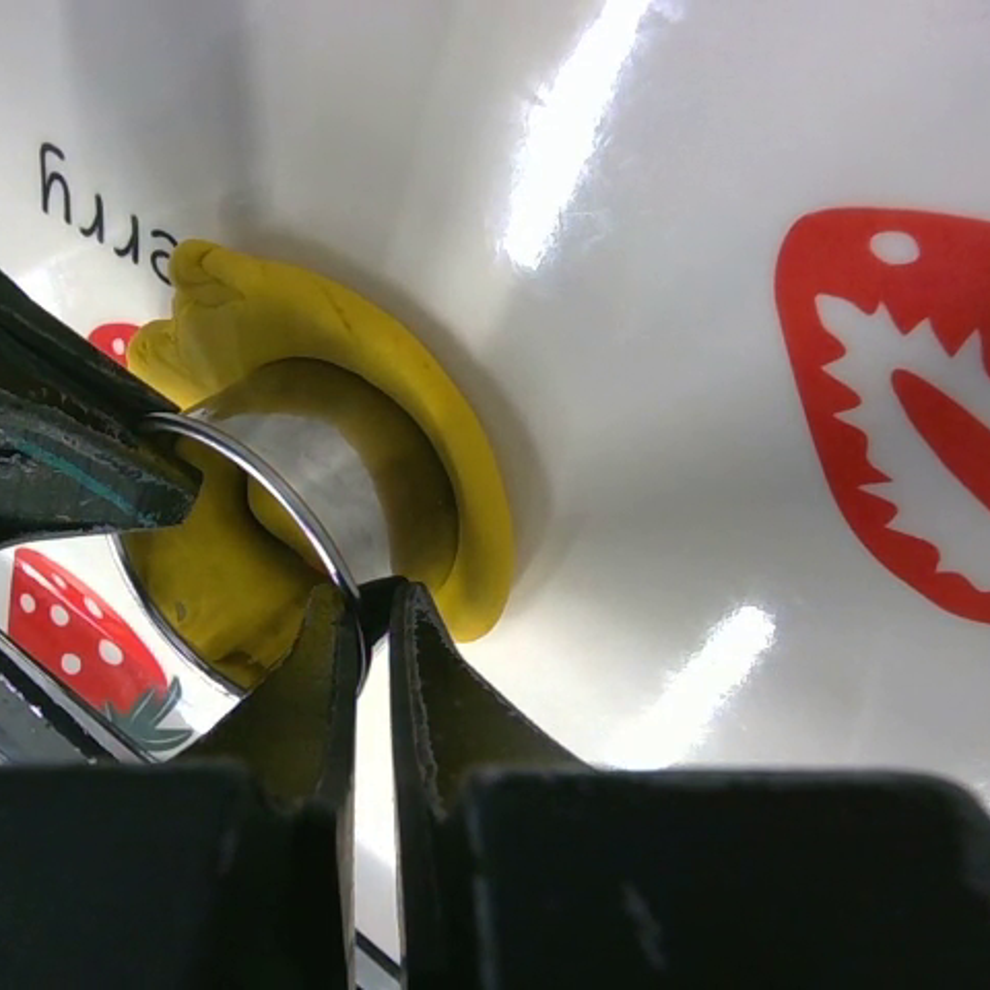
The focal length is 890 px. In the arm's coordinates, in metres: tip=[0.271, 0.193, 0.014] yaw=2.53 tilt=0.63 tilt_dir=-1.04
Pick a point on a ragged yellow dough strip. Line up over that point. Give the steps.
Ragged yellow dough strip: at (262, 314)
Spot straight below the gripper: (445, 537)
Error right in the picture ~ -0.032 m
Error up in the picture ~ 0.039 m
Picture right, in the arm's axes = (cos(yaw), sin(yaw)) = (cos(2.53), sin(2.53)) = (-0.819, 0.574)
Picture up, in the arm's axes = (-sin(yaw), cos(yaw)) = (-0.574, -0.819)
Move = error right * picture right + error up * picture up = -0.032 * (-0.819, 0.574) + 0.039 * (-0.574, -0.819) = (0.004, -0.050) m
Target = tip + move = (0.271, 0.193) + (0.004, -0.050) = (0.275, 0.143) m
Length of the move = sqrt(0.004**2 + (-0.050)**2) = 0.050 m
Already lined up (within 0.02 m)? 0.050 >= 0.02, so no
